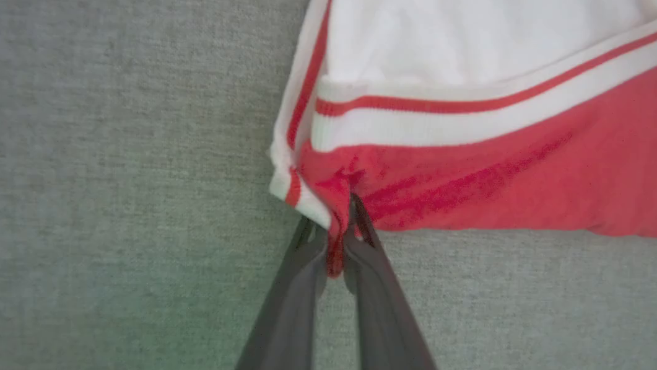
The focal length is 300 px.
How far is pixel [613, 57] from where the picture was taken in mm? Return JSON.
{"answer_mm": 110}
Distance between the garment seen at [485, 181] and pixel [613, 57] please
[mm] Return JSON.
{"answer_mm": 72}
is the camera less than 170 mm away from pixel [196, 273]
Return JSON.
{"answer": true}
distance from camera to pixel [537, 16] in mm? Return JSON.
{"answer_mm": 105}
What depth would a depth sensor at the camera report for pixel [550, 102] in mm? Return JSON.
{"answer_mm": 106}
